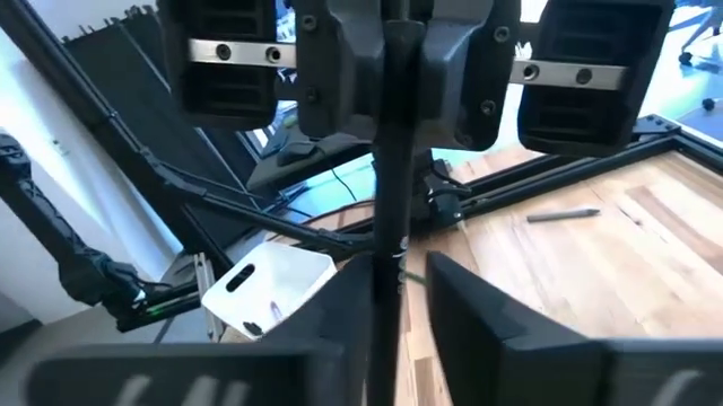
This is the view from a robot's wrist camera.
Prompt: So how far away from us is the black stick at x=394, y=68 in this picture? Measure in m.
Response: 0.092 m

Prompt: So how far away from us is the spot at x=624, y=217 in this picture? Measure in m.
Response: 0.445 m

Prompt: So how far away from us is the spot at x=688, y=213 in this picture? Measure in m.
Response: 0.410 m

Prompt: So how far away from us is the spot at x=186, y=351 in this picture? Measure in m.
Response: 0.035 m

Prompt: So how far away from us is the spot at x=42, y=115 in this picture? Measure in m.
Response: 2.375 m

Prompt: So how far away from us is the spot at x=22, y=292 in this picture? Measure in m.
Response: 2.618 m

